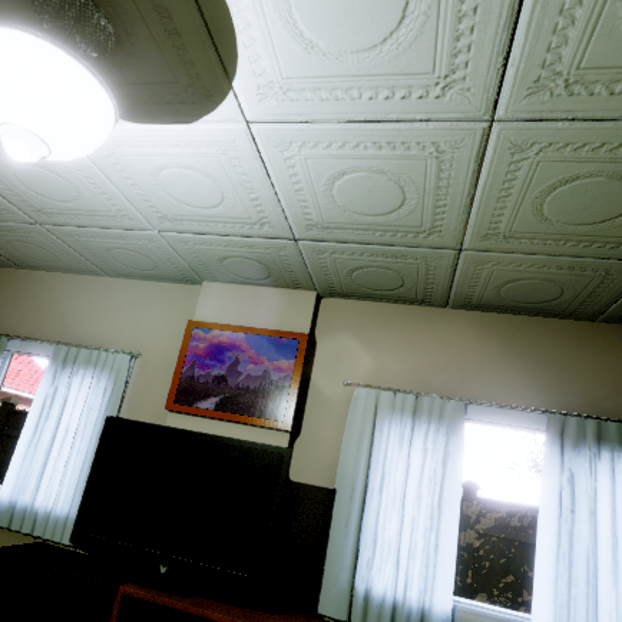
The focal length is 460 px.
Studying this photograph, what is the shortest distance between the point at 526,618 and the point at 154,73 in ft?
11.7

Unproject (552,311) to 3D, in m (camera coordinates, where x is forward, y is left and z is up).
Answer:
(3.29, -1.69, -0.02)

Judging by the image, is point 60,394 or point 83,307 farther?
point 83,307

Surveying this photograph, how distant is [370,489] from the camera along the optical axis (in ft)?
10.2

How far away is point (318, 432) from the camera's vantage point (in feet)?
11.1

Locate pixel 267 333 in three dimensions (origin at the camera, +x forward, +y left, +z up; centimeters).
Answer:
(357, 35, -18)

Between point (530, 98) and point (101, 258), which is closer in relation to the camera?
point (530, 98)

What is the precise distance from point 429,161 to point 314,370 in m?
1.92

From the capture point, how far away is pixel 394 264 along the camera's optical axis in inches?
119

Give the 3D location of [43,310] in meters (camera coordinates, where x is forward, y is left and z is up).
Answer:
(4.25, 2.52, 0.00)

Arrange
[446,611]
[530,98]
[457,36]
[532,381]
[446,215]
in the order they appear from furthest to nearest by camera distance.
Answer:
[532,381], [446,611], [446,215], [530,98], [457,36]

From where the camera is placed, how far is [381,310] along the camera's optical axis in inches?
144

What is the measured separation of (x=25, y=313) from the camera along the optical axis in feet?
14.1

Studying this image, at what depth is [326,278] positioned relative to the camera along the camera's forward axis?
135 inches

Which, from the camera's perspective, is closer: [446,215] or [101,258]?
[446,215]

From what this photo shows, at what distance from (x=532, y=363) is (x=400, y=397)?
0.96 m

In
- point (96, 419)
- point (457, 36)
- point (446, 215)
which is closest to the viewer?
point (457, 36)

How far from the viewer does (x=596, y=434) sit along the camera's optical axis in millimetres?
2992

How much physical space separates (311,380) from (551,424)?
1.68 meters

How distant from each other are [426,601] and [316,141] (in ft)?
9.13

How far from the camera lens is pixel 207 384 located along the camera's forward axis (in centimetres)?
350

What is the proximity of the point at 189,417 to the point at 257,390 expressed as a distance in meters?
0.59

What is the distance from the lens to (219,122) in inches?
82.1
